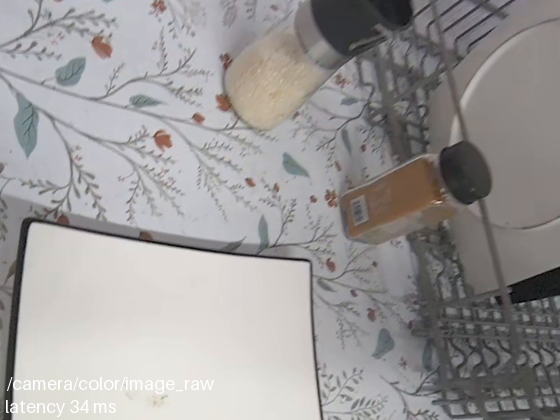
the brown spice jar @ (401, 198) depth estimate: 0.420 m
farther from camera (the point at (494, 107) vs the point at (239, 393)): The point at (494, 107)
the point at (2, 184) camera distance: 0.257 m
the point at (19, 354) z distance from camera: 0.218 m
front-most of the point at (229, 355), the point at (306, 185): The point at (229, 355)
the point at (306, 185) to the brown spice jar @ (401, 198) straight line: 0.077 m
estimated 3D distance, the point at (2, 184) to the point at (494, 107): 0.430 m
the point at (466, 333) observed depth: 0.526 m
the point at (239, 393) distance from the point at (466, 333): 0.297 m
